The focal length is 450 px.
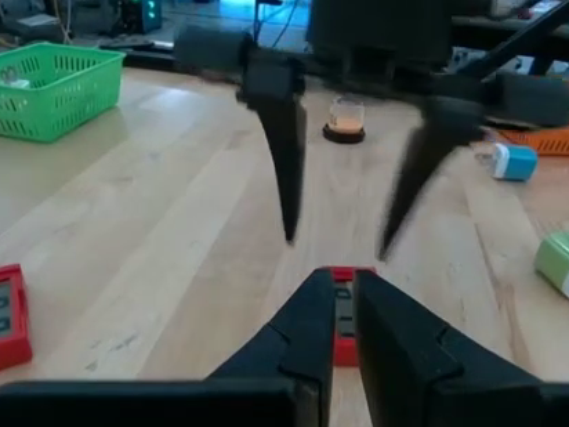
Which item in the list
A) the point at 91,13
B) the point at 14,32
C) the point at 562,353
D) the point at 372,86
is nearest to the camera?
the point at 372,86

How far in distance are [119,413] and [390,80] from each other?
0.184 meters

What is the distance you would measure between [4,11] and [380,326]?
4581mm

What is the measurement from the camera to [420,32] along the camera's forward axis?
145mm

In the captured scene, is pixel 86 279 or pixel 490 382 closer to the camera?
pixel 490 382

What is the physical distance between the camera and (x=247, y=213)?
0.344m

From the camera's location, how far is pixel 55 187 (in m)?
0.364

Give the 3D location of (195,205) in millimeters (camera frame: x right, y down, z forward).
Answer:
(-68, -7, 350)

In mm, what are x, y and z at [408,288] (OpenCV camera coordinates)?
(78, 47, 280)

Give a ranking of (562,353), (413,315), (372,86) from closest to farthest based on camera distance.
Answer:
(413,315)
(372,86)
(562,353)

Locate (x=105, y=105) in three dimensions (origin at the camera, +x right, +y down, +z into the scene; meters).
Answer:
(-0.200, -0.121, 0.507)

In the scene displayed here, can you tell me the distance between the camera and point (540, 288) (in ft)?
0.932

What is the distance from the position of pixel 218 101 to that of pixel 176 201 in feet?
0.791

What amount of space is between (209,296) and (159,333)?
0.037 meters

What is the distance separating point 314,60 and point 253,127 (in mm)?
288

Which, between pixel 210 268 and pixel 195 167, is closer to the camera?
pixel 210 268

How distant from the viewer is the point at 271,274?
0.285 m

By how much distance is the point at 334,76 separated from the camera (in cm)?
20.0

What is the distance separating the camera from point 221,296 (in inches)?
10.50

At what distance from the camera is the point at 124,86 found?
1.936 feet

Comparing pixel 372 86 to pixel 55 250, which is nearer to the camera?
pixel 372 86

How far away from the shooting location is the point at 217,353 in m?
0.231

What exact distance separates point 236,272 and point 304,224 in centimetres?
7.3
